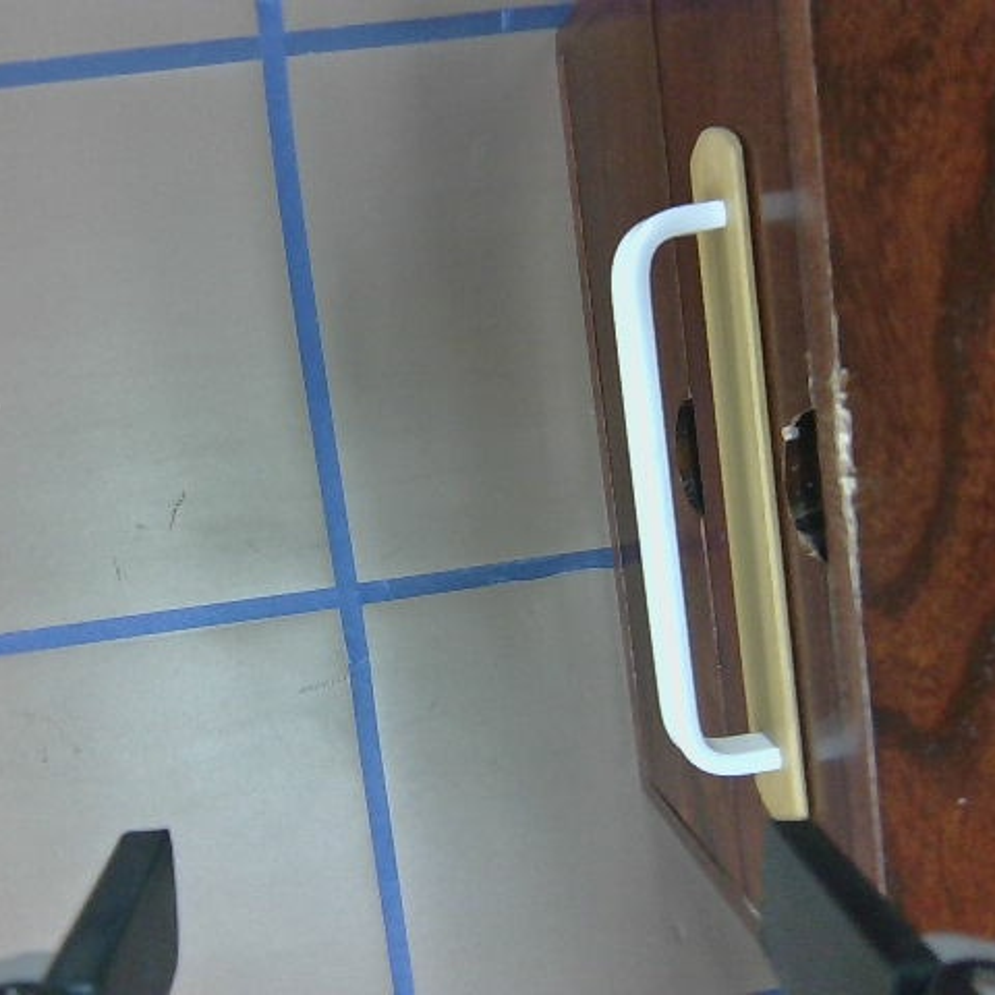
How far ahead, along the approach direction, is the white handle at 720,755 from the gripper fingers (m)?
about 0.12 m

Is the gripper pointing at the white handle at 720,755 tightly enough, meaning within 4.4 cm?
nope

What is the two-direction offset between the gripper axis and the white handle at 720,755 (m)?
right: 0.08 m, down: 0.03 m

